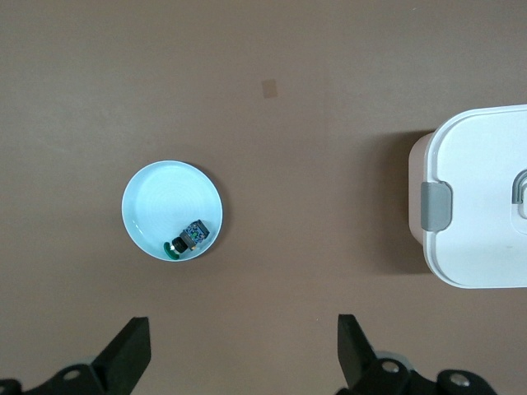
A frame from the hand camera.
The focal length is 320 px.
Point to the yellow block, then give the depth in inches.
The camera can't see the yellow block from here.
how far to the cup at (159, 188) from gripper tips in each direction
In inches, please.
I can't see the cup here.
